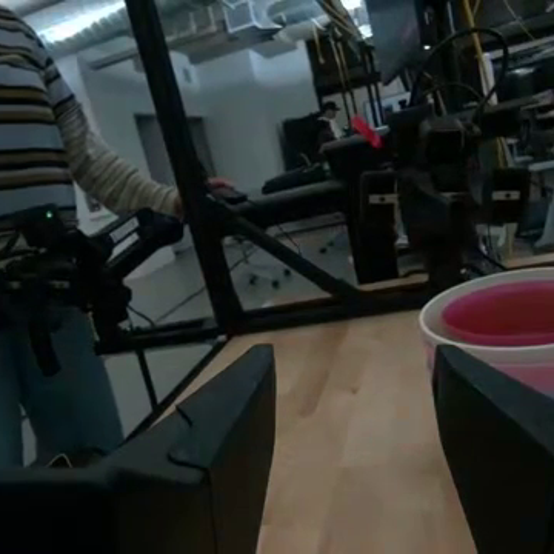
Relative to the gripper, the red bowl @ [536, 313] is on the right.
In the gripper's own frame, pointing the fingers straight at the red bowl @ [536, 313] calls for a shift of 17.6 centimetres to the right and 11.0 centimetres down.
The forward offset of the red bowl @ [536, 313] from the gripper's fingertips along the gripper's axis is 26.8 centimetres.
